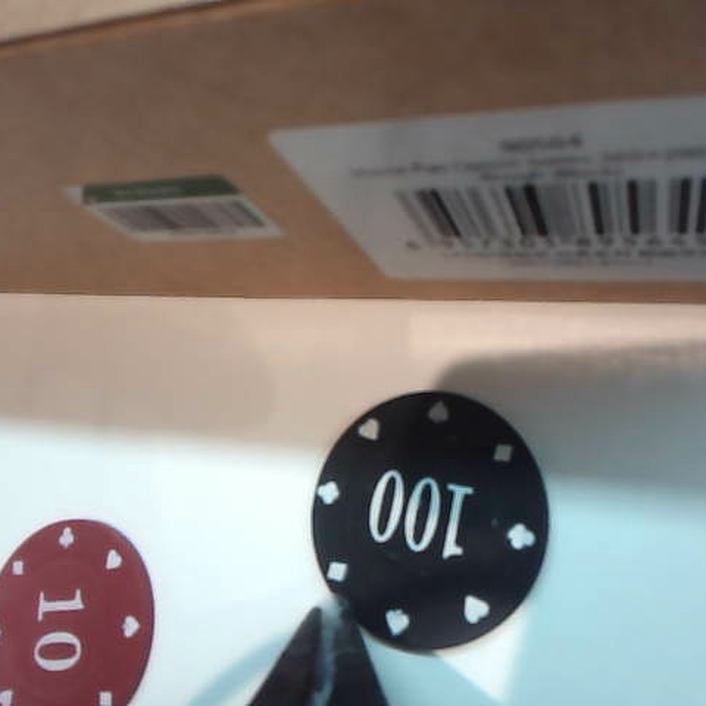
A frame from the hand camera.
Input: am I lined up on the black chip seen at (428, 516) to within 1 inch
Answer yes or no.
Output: yes
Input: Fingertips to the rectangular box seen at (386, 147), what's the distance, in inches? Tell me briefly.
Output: It measures 2.5 inches.
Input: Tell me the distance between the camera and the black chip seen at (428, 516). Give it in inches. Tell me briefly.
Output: It's 4.2 inches away.
